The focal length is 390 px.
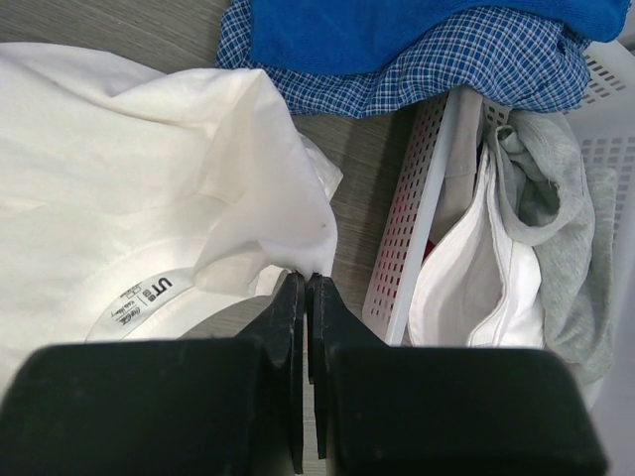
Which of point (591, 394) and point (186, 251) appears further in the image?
point (591, 394)

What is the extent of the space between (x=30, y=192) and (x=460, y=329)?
312 millimetres

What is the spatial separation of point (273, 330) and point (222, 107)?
21.3cm

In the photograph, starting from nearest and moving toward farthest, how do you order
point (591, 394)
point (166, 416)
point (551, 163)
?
1. point (166, 416)
2. point (551, 163)
3. point (591, 394)

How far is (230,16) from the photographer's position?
0.286 meters

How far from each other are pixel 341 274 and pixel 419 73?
18.9 cm

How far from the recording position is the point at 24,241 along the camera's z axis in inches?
10.54

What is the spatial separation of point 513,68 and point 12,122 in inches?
12.27

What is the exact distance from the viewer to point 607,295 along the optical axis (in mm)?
318

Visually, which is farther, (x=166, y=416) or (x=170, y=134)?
(x=170, y=134)

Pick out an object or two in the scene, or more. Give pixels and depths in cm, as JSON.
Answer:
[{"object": "neck label", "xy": [147, 297], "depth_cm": 30.2}, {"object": "blue shirt", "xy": [397, 24], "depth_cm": 27.2}, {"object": "blue-checked shirt", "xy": [466, 64], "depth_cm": 24.5}, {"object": "white t-shirt", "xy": [149, 169], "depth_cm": 26.8}]

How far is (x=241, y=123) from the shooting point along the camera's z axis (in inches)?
9.95

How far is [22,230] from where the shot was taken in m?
0.267

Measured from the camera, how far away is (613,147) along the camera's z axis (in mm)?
415

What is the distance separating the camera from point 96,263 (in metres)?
0.287

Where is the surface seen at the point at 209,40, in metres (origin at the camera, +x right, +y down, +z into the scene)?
(-0.088, -0.159, 0.310)

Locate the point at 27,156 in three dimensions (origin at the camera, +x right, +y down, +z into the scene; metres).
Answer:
(-0.176, -0.049, 0.231)

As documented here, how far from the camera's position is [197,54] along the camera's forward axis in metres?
0.307
